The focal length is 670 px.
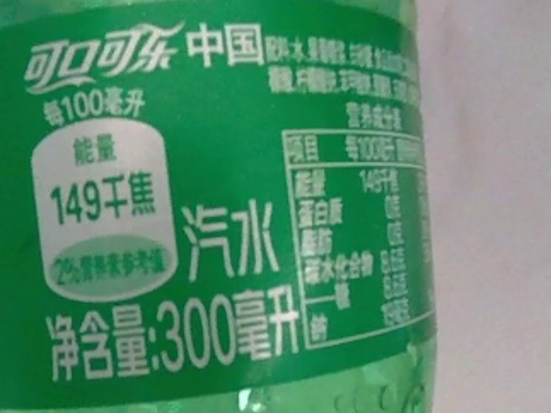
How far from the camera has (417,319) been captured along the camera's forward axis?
0.227 feet

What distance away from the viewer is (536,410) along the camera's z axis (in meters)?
0.267

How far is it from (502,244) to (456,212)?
0.98 inches

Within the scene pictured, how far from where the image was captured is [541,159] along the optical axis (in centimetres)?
33.7

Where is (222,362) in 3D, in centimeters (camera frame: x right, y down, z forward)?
(-0.4, 1.3, 5.5)

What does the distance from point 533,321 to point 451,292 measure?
40 millimetres

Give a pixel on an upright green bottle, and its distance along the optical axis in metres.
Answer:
(183, 289), 0.055 metres

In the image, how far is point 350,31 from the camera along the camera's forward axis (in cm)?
6.5

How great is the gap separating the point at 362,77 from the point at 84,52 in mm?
26

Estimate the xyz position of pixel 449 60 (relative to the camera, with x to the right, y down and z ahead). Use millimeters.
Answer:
(84, -71, 345)

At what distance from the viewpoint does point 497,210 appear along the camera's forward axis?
0.310 metres

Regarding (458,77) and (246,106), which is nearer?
(246,106)

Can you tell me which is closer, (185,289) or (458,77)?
(185,289)

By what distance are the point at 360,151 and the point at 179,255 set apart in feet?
0.066

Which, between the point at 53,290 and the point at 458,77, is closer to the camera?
the point at 53,290

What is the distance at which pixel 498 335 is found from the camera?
277mm

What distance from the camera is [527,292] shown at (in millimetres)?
294

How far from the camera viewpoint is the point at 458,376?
260mm
